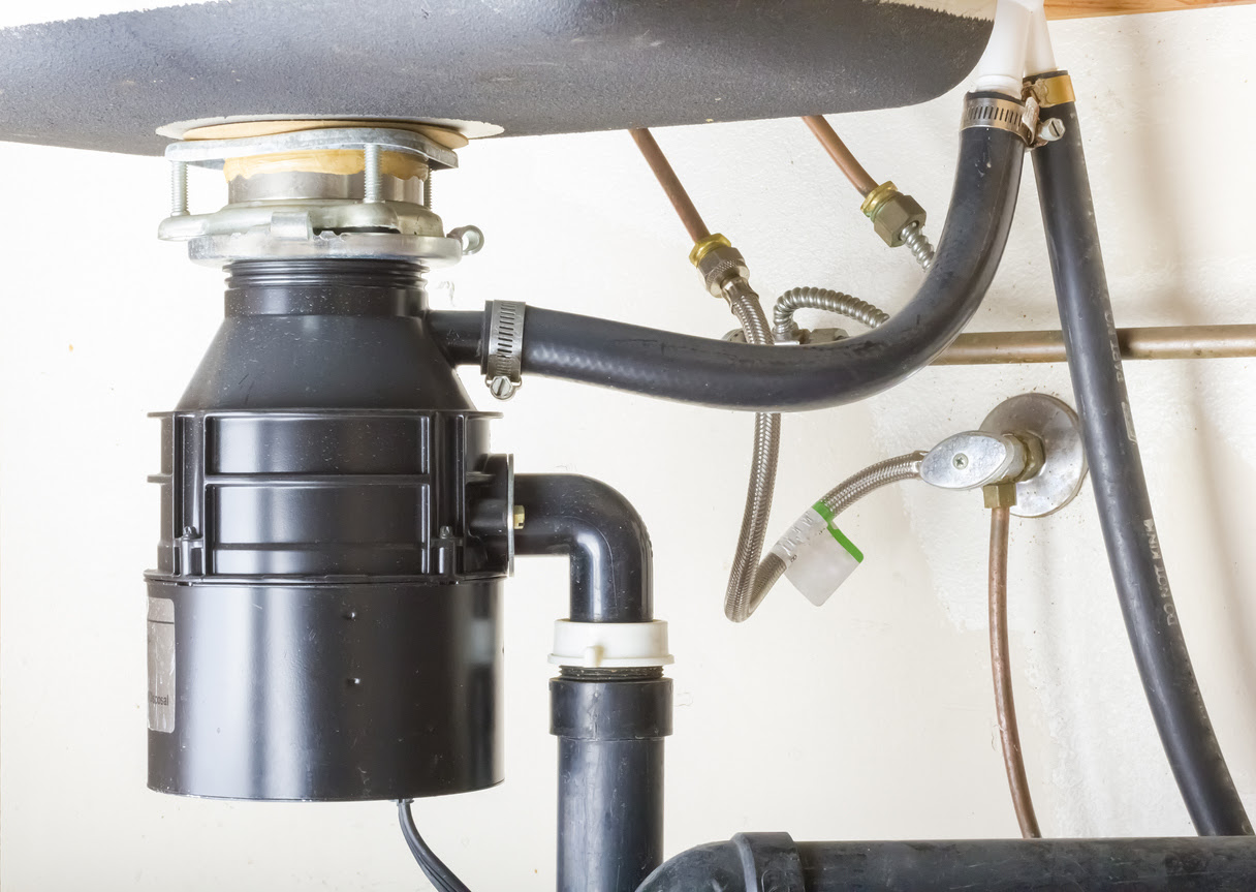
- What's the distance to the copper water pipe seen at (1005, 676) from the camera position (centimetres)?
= 103.7
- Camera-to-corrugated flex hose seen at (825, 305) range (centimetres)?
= 102.3
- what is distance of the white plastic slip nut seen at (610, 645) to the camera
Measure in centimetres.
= 84.8
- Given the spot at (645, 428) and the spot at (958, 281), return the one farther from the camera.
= spot at (645, 428)
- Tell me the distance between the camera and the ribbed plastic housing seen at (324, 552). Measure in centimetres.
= 79.2
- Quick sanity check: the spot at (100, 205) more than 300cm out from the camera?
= no
